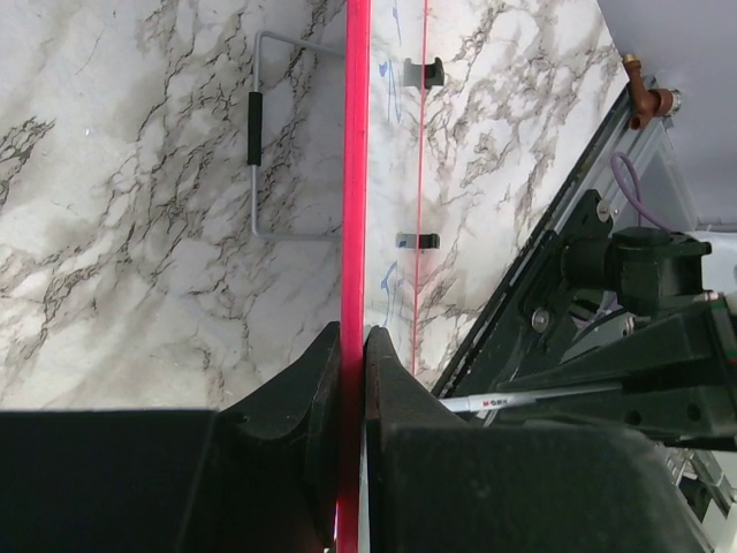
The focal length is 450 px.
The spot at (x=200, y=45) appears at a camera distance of 31.2 cm.
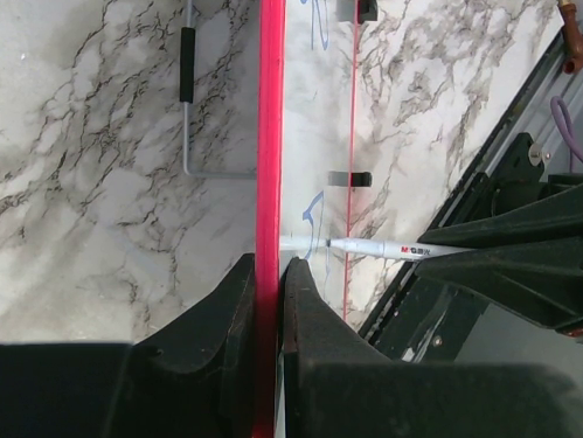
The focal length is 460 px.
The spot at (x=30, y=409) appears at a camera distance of 3.7 cm.
